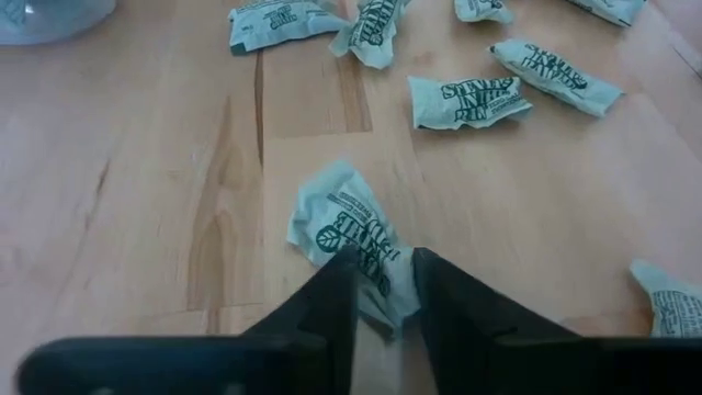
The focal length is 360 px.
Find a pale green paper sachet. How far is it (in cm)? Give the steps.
Location: (337, 218)
Edge pixels: (302, 186), (417, 300)
Span in pixels = sqrt((417 - 302)^2 + (300 - 186)^2) = 162 px
Real span: about 5.0 cm
Distance from the camera = focal length * real span / span in pixels = 360 * 5.0 / 162 = 11.1 cm
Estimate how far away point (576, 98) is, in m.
0.147
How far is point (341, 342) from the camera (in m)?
0.069
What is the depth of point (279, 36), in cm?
16.3
